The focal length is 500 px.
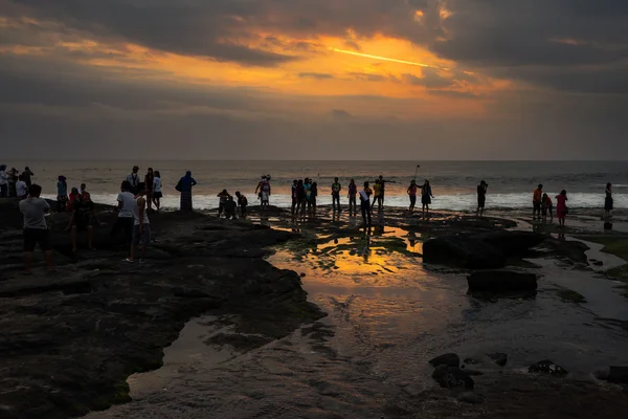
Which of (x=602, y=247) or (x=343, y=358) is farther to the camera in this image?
(x=602, y=247)

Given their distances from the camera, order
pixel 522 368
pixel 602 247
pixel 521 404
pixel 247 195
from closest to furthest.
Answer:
pixel 521 404 → pixel 522 368 → pixel 602 247 → pixel 247 195

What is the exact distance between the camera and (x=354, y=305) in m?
12.2

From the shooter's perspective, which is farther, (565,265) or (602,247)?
(602,247)

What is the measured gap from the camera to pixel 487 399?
7.19 m

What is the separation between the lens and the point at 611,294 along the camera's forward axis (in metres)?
13.4

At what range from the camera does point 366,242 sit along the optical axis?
21672 millimetres

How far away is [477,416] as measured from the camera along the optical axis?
21.9ft

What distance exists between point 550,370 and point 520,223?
78.7 ft

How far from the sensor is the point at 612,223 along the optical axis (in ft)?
102

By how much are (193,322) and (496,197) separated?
54.2 metres

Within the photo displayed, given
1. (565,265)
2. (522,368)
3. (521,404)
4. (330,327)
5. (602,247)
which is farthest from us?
(602,247)

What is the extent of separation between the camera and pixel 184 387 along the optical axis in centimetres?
745

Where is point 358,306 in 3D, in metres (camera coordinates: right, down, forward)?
(1.07, 2.33, 12.08)

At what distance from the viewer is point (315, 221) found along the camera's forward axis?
30156mm

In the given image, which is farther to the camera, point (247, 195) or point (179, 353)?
point (247, 195)

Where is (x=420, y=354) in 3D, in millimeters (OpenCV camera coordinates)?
(1903, 2596, 9008)

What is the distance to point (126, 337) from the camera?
8.99 m

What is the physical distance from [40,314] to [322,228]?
17871 millimetres

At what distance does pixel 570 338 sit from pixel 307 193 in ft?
77.3

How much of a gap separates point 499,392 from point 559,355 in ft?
7.62

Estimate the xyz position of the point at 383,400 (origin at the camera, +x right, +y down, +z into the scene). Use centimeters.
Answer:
(99, 272, 716)

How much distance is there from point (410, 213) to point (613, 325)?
82.4ft
